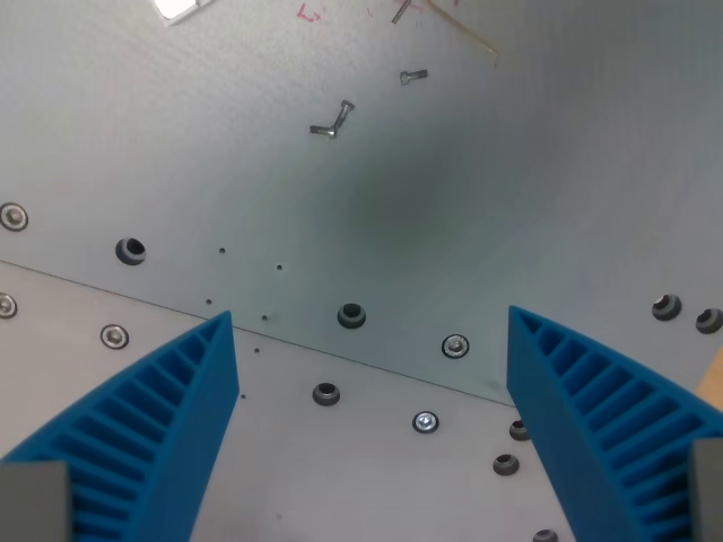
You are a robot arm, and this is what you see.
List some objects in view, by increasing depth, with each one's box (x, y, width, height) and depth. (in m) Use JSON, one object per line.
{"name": "small metal screw", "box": [400, 70, 28, 16], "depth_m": 0.373}
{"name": "small metal screw", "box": [310, 125, 27, 14], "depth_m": 0.385}
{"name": "small metal screw", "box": [0, 203, 28, 30], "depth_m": 0.408}
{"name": "small metal screw", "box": [0, 292, 17, 28], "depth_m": 0.430}
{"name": "small metal screw", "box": [101, 324, 28, 26], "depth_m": 0.437}
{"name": "small metal screw", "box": [442, 334, 27, 25], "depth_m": 0.437}
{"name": "small metal screw", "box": [412, 411, 27, 23], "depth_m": 0.458}

